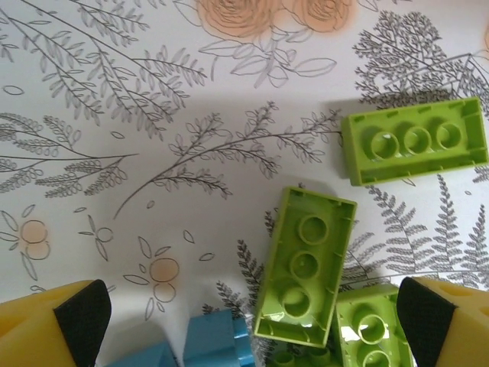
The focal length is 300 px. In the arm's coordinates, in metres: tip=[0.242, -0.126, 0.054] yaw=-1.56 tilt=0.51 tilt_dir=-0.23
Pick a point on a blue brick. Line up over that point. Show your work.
Blue brick: pixel (218, 345)
Spot straight below the gripper: (240, 263)
Error right in the image ≈ -0.011 m
Error up in the image ≈ -0.023 m
Image right, in the arm's axes = (cos(yaw), sin(yaw)) = (cos(-1.56), sin(-1.56)) = (0.011, -1.000)
Image up, in the arm's axes = (-sin(yaw), cos(yaw)) = (1.000, 0.011)
Move = error right * image right + error up * image up = -0.011 * (0.011, -1.000) + (-0.023) * (1.000, 0.011) = (-0.023, 0.011) m
New position = tip + move = (0.242, -0.126) + (-0.023, 0.011) = (0.219, -0.115) m
Length of the move = sqrt((-0.023)^2 + 0.011^2) = 0.025 m
Lined up before the move (within 0.02 m)? 0.025 >= 0.02, so no
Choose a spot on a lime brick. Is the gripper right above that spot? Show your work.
Lime brick: pixel (306, 264)
Spot straight below the gripper: (240, 263)
Error right in the image ≈ 0.028 m
Error up in the image ≈ 0.001 m
Image right, in the arm's axes = (cos(yaw), sin(yaw)) = (cos(-1.56), sin(-1.56)) = (0.011, -1.000)
Image up, in the arm's axes = (-sin(yaw), cos(yaw)) = (1.000, 0.011)
Move = error right * image right + error up * image up = 0.028 * (0.011, -1.000) + 0.001 * (1.000, 0.011) = (0.001, -0.028) m
New position = tip + move = (0.242, -0.126) + (0.001, -0.028) = (0.243, -0.154) m
Length of the move = sqrt(0.001^2 + (-0.028)^2) = 0.028 m
Lined up (within 0.02 m)? 0.028 >= 0.02, so no
